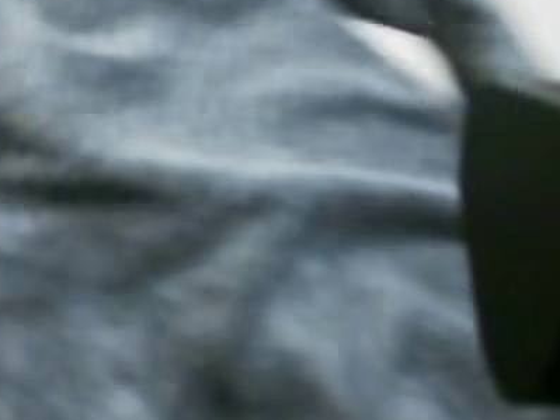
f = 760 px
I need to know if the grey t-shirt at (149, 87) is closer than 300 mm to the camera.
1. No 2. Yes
2
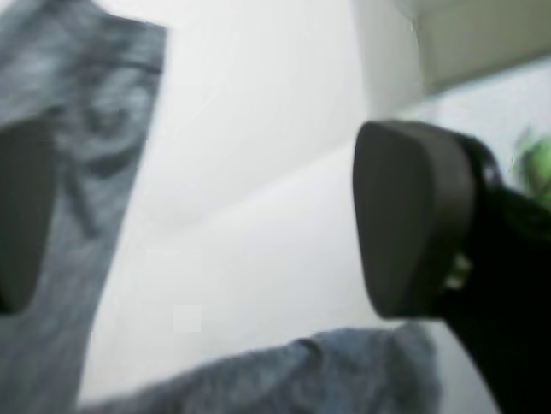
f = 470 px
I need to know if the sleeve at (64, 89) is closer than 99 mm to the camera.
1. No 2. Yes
1
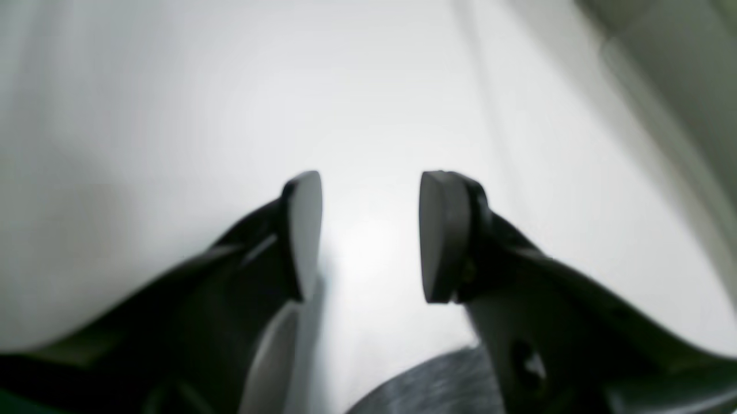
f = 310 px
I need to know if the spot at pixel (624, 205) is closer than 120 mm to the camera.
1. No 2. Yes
1
